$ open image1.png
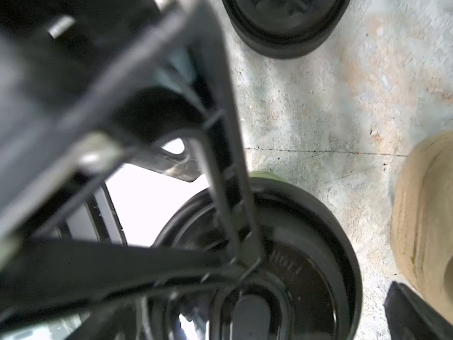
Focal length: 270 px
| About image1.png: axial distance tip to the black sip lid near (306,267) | 0.2 inches |
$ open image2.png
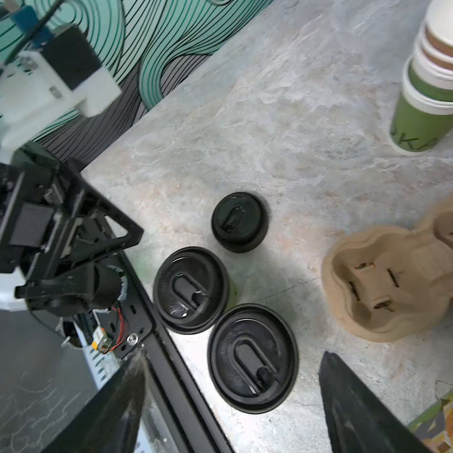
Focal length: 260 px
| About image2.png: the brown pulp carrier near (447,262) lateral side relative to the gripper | right |
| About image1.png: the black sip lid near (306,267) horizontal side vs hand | right |
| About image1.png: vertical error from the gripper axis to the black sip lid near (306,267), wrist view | 0.3 inches up |
